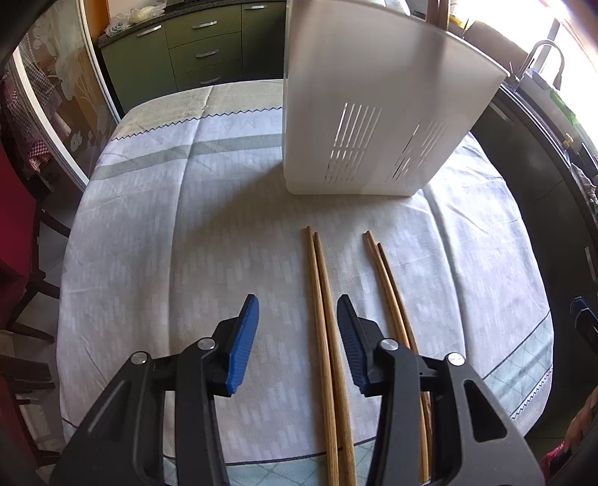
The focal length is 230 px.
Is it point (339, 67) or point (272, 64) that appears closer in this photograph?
point (339, 67)

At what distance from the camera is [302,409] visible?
0.412 ft

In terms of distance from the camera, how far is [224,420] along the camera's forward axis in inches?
4.59

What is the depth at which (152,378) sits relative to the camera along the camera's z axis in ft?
0.196

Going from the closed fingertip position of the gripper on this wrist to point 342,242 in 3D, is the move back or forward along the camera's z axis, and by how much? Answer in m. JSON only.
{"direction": "forward", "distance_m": 0.048}

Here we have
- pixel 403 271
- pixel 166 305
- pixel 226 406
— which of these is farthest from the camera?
pixel 403 271

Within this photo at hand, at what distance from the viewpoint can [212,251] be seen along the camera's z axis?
16.6 centimetres

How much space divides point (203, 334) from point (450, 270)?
0.693 ft

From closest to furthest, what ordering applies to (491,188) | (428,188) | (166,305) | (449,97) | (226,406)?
(449,97)
(226,406)
(166,305)
(428,188)
(491,188)

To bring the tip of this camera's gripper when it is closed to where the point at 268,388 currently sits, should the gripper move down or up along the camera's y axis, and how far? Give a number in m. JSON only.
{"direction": "down", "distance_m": 0.060}

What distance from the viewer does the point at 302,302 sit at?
6.17 inches

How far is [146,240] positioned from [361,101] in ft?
0.618

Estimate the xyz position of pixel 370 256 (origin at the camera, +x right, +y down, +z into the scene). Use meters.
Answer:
(0.058, 0.009, 0.175)

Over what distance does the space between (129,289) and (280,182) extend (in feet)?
0.519

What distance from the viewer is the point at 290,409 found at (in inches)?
4.93

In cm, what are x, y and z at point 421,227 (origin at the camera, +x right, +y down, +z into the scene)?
(11.5, -1.7, 19.2)

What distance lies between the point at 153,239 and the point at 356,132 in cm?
17.4

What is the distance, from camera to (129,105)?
989mm

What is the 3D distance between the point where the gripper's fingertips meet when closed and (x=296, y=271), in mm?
38

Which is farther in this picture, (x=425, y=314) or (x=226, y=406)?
(x=425, y=314)

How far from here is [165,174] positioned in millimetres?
194

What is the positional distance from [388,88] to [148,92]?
1620mm

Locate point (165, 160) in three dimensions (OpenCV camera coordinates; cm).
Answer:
(-13.9, -8.9, 20.1)

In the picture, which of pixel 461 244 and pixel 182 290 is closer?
pixel 182 290

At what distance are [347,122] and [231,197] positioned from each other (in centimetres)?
11.3

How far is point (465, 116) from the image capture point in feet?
0.348

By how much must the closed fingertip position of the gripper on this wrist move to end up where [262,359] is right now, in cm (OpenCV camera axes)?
(-2.3, 4.1, 0.8)
